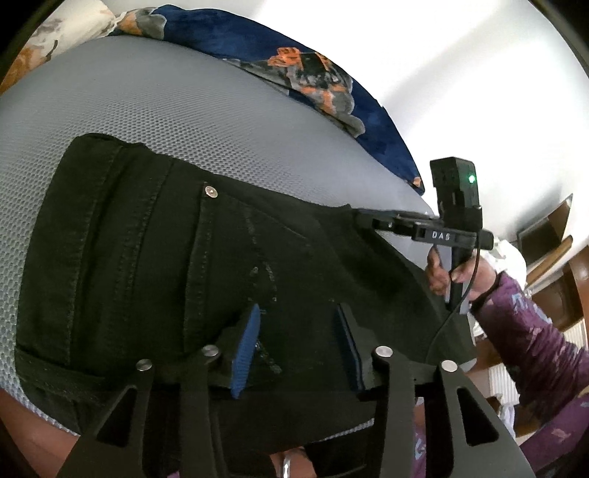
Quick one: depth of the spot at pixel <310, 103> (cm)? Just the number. 43.8
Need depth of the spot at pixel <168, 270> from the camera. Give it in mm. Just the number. 103
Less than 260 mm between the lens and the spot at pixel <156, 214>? yes
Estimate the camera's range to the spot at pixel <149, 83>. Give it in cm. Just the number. 19.3
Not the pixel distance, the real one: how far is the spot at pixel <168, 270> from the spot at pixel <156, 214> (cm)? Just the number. 3.3
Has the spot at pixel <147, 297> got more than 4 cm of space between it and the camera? yes
